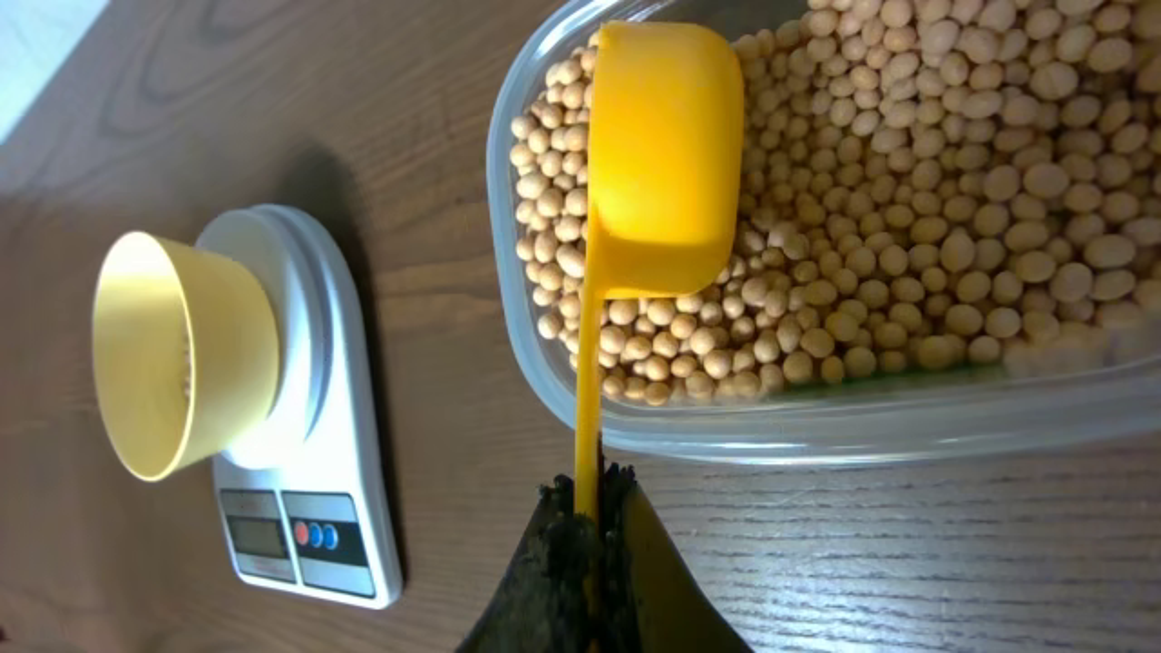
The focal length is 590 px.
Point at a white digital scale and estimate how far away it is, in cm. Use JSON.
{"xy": [303, 510], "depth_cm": 31.5}
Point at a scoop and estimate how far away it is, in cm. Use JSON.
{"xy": [666, 91], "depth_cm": 11.4}
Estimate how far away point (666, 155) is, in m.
0.114
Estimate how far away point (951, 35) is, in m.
0.126
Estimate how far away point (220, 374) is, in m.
0.258
